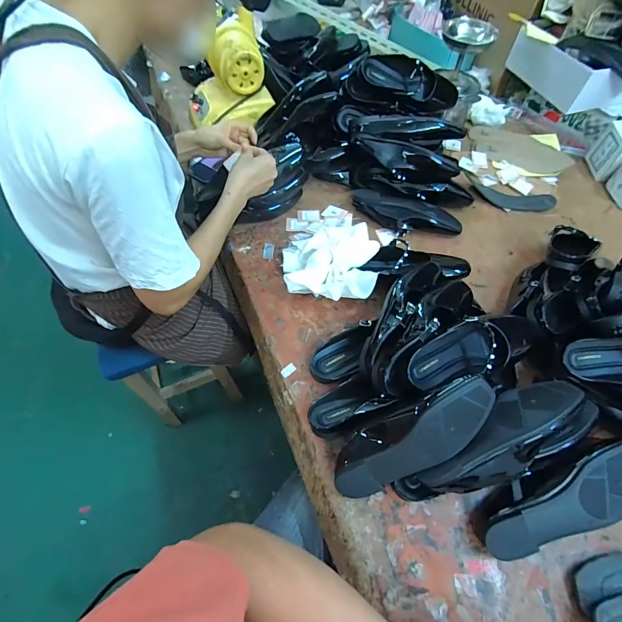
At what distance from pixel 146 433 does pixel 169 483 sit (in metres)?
0.20

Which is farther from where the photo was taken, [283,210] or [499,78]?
[499,78]

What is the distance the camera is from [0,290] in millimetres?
1561

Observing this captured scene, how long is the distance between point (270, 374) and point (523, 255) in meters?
0.59

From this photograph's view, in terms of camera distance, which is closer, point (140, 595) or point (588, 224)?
point (140, 595)

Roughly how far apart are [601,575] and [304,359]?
49.2cm

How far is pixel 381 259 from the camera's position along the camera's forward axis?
65.3cm

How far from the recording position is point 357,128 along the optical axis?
2.403 feet

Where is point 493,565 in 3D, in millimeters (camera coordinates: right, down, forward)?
(240, 335, 455)

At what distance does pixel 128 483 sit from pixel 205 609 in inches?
45.81

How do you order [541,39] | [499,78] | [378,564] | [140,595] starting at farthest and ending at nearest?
[499,78] → [541,39] → [378,564] → [140,595]

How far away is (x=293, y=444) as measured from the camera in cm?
57.0

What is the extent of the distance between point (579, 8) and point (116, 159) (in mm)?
1119

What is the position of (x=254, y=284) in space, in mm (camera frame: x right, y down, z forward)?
(-110, -51, 676)

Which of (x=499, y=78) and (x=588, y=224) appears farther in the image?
(x=499, y=78)

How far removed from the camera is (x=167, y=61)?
108.2 centimetres

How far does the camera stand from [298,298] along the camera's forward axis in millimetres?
661

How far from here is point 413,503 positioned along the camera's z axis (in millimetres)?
493

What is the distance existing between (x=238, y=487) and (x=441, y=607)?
83.2 cm

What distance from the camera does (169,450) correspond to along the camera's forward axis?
3.881 feet

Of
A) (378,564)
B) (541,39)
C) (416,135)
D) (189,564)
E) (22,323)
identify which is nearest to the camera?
(189,564)

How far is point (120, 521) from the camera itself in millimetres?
1131

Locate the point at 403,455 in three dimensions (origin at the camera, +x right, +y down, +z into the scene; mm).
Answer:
(121, 189, 450)
